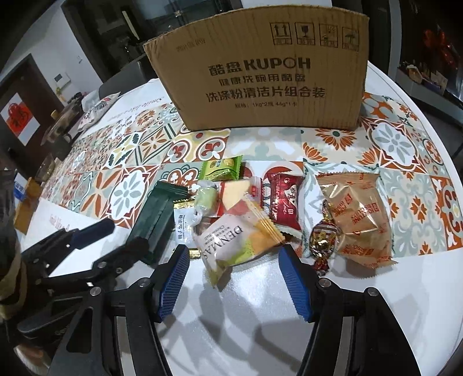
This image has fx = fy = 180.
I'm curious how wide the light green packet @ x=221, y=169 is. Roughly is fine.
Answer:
0.02 m
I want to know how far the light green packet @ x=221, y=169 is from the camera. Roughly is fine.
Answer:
0.18 m
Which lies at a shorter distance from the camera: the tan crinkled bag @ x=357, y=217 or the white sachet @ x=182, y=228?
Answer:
The tan crinkled bag
